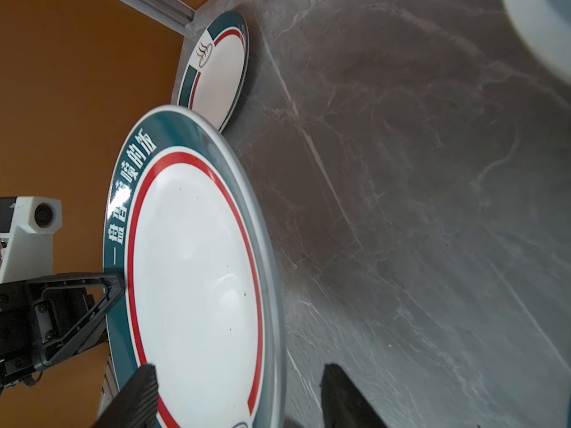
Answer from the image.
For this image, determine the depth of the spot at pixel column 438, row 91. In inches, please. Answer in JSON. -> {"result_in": 9.0}
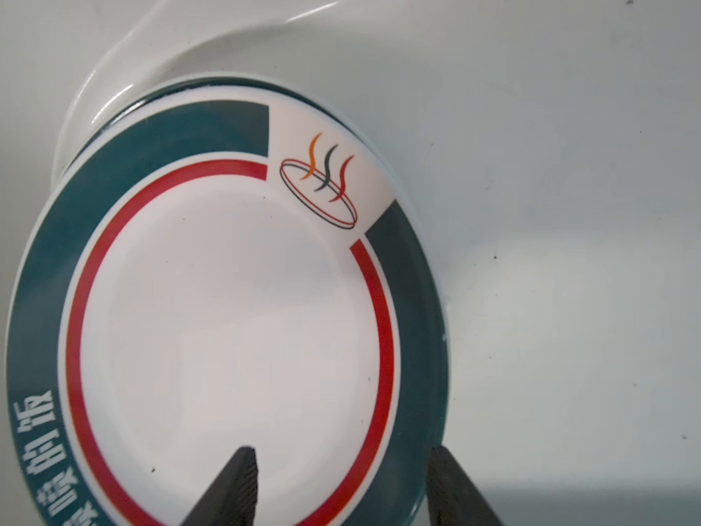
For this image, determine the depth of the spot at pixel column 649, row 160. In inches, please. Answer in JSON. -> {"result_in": 5.4}
